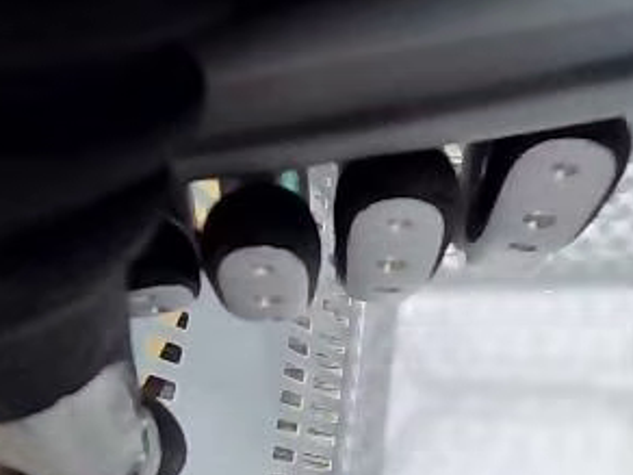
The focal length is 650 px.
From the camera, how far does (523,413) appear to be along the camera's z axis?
1.095ft

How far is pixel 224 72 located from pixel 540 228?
0.05 m

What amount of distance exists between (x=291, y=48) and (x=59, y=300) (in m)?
0.03

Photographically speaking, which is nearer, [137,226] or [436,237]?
[137,226]

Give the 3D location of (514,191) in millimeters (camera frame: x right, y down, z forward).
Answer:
(24, -5, 85)

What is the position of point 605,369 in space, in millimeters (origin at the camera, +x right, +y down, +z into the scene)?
(141, 66, 329)

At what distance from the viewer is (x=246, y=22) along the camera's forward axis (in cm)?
6.6

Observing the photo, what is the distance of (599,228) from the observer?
0.35 metres

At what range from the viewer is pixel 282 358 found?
0.999 ft

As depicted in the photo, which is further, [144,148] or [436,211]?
[436,211]

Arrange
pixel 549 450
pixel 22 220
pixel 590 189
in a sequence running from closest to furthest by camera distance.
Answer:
pixel 22 220 → pixel 590 189 → pixel 549 450

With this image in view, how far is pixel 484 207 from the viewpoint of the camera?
0.300 ft

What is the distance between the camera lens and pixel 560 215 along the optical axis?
0.295 feet

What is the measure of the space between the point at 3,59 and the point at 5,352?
2.8cm

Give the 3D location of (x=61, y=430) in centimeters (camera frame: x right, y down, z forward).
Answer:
(-3.1, 2.4, 7.6)

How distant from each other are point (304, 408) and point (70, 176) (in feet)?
0.92

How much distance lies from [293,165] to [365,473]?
30.0 cm

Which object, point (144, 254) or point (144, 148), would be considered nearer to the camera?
point (144, 148)

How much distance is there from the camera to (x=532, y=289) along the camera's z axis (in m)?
0.35

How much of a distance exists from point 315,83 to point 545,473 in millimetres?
307

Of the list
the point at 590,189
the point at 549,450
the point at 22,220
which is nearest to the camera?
the point at 22,220

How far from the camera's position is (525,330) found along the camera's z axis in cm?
34.7

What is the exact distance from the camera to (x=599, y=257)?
34.9 cm
